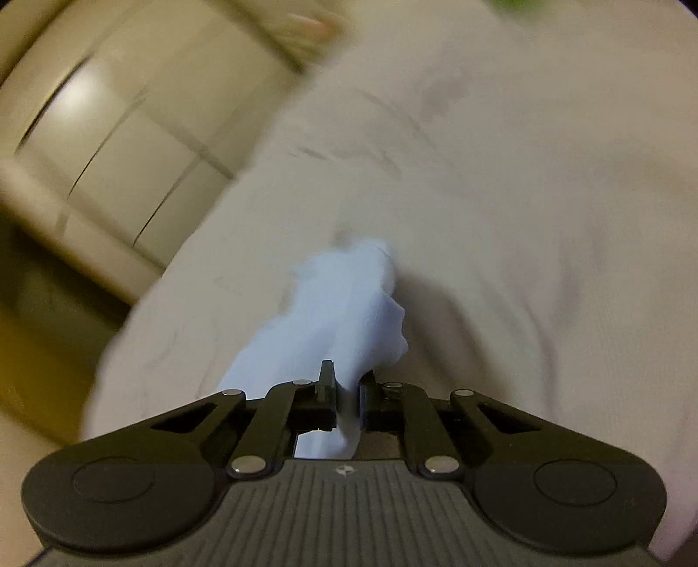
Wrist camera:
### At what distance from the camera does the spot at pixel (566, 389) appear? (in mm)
124 millimeters from the camera.

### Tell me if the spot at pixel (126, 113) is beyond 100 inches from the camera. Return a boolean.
False

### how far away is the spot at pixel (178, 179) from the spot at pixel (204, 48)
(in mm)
Close to 774 millimeters.

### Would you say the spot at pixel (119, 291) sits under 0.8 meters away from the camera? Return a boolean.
False

